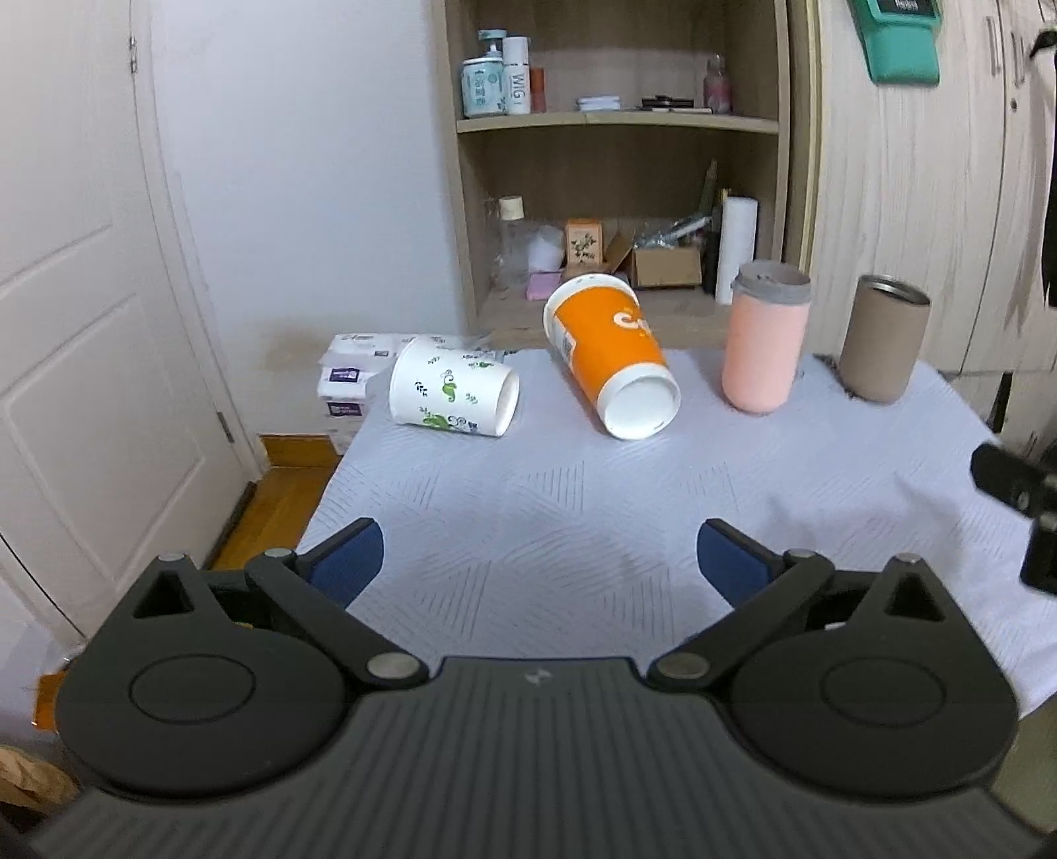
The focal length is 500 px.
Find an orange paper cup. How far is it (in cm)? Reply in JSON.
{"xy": [610, 353], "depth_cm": 35.3}
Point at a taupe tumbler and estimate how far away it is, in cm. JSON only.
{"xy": [884, 339], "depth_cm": 34.7}
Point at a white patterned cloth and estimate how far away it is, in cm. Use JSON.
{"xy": [562, 501], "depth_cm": 31.4}
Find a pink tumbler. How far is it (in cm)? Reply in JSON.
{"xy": [764, 337], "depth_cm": 34.2}
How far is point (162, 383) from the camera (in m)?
0.993
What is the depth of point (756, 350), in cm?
35.2
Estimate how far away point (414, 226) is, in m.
1.040
